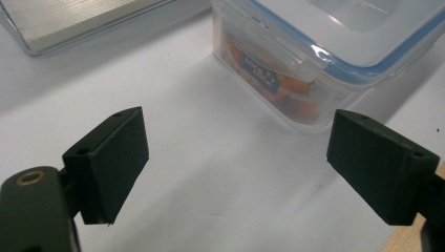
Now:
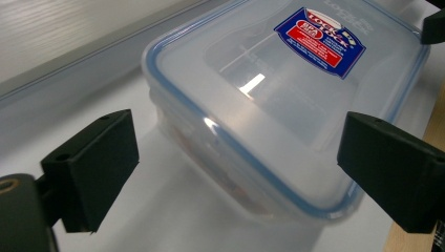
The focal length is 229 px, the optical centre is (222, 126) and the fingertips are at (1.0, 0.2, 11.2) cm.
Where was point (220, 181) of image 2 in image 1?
[265, 88]
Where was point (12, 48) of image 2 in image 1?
out of view
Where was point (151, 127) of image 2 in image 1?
[205, 56]
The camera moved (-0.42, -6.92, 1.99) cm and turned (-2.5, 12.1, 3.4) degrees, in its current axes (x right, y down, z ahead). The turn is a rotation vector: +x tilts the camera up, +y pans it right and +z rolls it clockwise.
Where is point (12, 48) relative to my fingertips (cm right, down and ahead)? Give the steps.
In image 1: out of view, so can't triangulate
Estimated depth ~ 15.8 cm
Right of the camera ~ -14.7 cm
Down from the camera ~ -5.4 cm
Offset = (right, down, depth) - fingertips = (-14.7, -5.4, 15.8) - (1.0, 0.2, 11.2) = (-15.7, -5.6, 4.6) cm
Would the fingertips close on that exact spot? no
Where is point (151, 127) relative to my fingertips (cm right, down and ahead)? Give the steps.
In image 1: (205, 56)
Lens distortion: small
Without the rotation = (205, 56) rotated by (2.5, -12.1, -3.4) degrees = (149, 44)
Shift in y = 44 - 127 = -83 px
Pixels from centre = 44 - 126 = -82 px
Depth = (focal length * move down - pixels from centre * move ahead) / shift = (229 * (-6.92) - (-82) * 1.99) / (-83) = (-1584.68 - (-163.18)) / (-83) = -1421.5 / (-83) = 17.1 cm
Right of the camera = (x - centre x) * depth / focal length = (151 - 222) * 17.1 / 229 = -5.3 cm
Down from the camera = (y - centre y) * depth / focal length = (127 - 126) * 17.1 / 229 = 0.1 cm
Offset = (right, down, depth) - fingertips = (-5.3, 0.1, 17.1) - (1.0, 0.2, 11.2) = (-6.3, -0.1, 5.9) cm
Would the fingertips close on that exact spot? no
